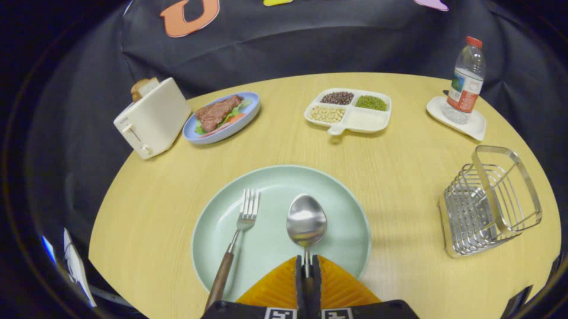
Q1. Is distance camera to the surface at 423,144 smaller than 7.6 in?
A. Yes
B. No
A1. B

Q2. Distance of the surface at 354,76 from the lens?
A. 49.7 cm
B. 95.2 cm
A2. A

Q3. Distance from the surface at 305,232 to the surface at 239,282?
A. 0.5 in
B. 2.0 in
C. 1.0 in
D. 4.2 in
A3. D

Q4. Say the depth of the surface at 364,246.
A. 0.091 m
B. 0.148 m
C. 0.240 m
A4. B

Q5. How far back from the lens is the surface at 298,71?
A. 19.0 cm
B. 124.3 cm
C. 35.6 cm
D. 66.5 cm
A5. D

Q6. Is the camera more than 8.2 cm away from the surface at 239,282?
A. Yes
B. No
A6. A

